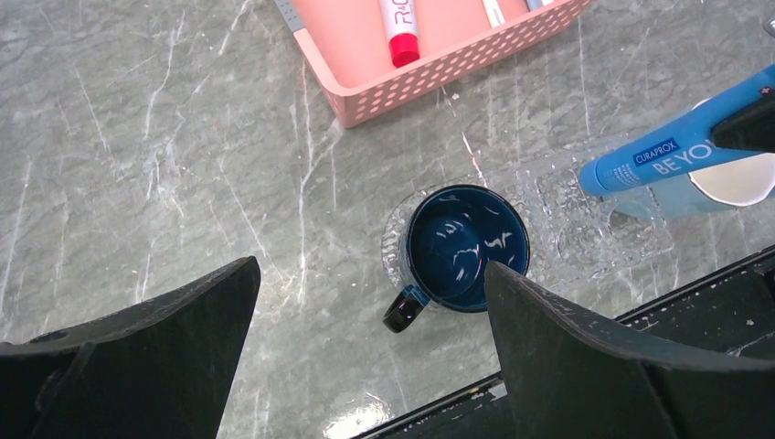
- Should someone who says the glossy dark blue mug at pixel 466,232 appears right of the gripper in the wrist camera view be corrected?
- No.
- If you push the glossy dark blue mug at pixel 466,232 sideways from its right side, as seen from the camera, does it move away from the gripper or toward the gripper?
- Toward the gripper.
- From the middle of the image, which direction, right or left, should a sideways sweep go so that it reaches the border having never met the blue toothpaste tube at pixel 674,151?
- Left.
